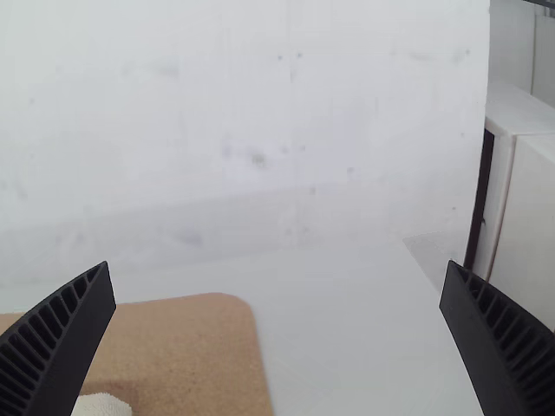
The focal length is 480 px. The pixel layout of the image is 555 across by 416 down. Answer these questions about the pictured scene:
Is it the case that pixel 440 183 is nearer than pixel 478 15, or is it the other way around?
pixel 478 15

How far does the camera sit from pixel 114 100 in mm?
669

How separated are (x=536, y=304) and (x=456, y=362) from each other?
0.511m

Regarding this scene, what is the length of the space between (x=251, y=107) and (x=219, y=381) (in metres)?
0.465

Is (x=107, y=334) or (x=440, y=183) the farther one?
(x=440, y=183)

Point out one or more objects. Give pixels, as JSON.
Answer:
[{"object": "towel", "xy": [104, 405]}]

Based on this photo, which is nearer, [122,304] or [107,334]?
[107,334]

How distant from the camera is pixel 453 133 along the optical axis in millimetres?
788

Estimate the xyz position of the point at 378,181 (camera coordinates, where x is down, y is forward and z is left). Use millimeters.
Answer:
(-63, 810, -162)

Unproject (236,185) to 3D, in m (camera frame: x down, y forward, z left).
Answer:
(-0.054, 0.775, 0.077)

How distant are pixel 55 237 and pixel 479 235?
84.2 cm

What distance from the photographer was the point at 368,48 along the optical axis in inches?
27.08

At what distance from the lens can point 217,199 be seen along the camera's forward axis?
2.571ft

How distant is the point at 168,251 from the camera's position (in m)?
0.824

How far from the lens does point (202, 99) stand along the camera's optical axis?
27.28 inches

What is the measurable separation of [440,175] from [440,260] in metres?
0.196

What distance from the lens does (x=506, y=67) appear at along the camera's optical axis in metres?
1.596

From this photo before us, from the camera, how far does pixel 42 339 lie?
0.329ft
